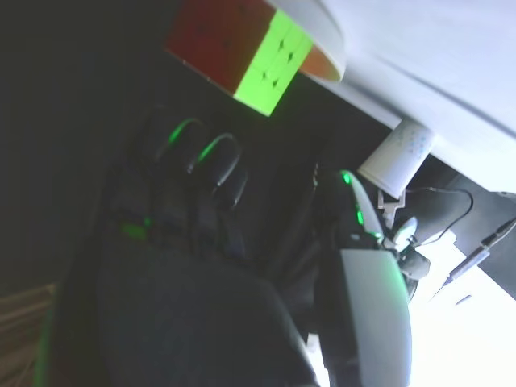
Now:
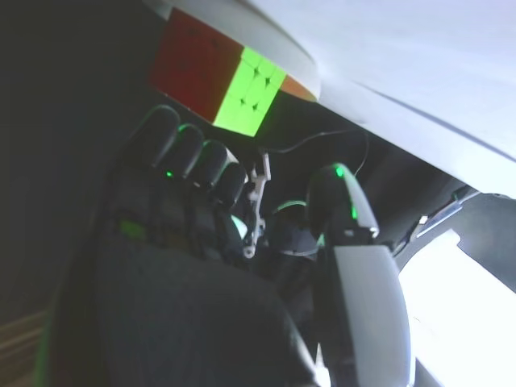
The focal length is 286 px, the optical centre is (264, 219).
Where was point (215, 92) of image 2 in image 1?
[239, 61]
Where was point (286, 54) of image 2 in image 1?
[319, 23]
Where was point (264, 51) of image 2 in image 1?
[298, 17]
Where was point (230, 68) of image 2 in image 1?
[256, 37]
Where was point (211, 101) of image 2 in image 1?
[234, 70]
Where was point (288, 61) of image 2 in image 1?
[320, 32]
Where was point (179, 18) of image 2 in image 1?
out of view
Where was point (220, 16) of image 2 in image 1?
out of view
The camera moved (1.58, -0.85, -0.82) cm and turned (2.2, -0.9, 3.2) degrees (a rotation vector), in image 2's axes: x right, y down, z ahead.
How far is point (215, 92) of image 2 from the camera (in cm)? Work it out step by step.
Match in image 1: (239, 61)
Lens distortion: too large to triangulate
Depth by eye ≈ 21.3 cm
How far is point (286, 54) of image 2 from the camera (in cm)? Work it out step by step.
Match in image 1: (319, 23)
Lens distortion: too large to triangulate
Depth by eye ≈ 18.1 cm
